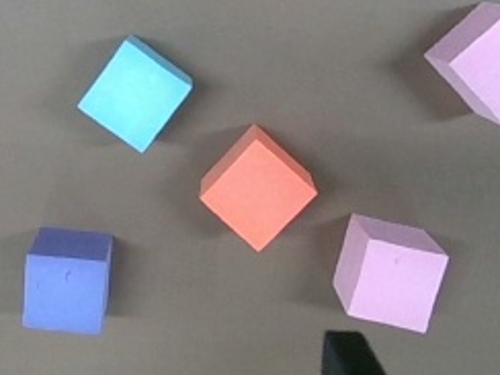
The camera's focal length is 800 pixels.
Say the depth of the blue block at (x=138, y=89).
574 millimetres
How far is the pink cube at (x=492, y=58) from where the picture was taken?
555 millimetres
What width must the gripper clear to close on the blue block at (x=138, y=89)?
59 millimetres
Would you mind estimating how wide the orange block at (x=257, y=189) is?
67 millimetres
If you measured straight from the pink cube at (x=492, y=58) to the orange block at (x=257, y=189) with a ruler, what would you get?
189 millimetres
